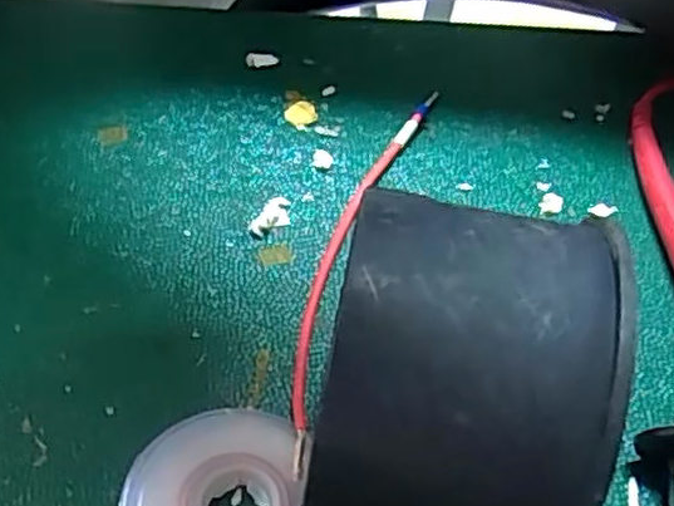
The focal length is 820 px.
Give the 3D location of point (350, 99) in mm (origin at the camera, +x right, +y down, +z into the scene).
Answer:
(4, -48, 269)

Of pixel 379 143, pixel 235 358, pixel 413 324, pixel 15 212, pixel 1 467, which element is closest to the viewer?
pixel 413 324

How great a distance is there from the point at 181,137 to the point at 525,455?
161 millimetres

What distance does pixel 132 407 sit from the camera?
19.7cm

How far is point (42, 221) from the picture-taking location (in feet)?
0.75

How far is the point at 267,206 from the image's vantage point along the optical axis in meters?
0.24

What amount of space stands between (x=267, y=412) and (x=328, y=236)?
5.9 cm

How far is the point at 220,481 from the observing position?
0.18 meters

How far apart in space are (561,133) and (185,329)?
139 millimetres

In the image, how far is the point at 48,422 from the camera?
19.3cm

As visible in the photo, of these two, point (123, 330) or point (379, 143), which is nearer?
point (123, 330)

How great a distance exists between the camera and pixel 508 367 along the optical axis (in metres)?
0.13

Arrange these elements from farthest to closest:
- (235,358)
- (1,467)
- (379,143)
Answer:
(379,143), (235,358), (1,467)

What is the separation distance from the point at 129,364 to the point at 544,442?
114 mm

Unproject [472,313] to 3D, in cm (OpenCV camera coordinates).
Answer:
(2.2, 1.0, 13.4)

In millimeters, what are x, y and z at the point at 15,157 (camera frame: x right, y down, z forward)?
(-95, -28, 242)

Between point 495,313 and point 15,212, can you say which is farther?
point 15,212

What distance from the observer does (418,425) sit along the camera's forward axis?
13.1 cm

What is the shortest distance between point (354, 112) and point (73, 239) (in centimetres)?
9.7

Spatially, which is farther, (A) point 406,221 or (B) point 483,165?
(B) point 483,165

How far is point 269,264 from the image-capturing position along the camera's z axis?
9.00 inches

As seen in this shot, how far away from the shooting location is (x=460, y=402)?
0.428 feet
